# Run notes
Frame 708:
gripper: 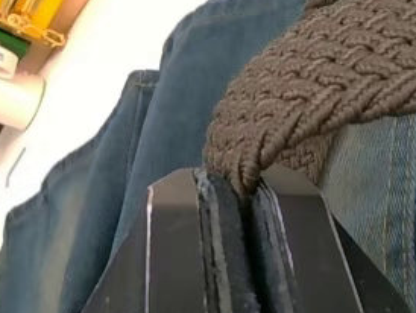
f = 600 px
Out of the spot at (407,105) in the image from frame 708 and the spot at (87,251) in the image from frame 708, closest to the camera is the spot at (407,105) in the image from frame 708.
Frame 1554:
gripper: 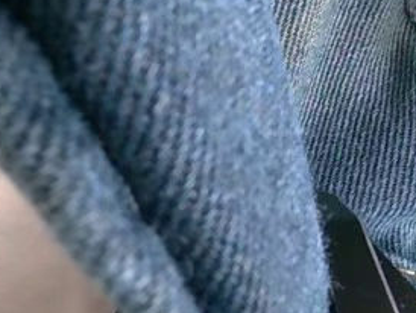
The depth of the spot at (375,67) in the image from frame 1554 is 4 inches.
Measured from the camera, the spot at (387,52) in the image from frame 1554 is 4 inches away.
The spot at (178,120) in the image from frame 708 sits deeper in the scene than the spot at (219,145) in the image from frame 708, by 8 inches.
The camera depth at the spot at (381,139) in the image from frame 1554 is 4 inches.
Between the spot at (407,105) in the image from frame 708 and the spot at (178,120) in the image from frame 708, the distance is 9 inches.
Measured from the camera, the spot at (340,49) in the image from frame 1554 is 4 inches away.
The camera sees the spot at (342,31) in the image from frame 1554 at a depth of 4 inches.
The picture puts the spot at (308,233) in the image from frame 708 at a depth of 3 inches.
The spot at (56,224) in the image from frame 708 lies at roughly 18 inches from the camera.
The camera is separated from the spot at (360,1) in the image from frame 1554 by 4 inches.
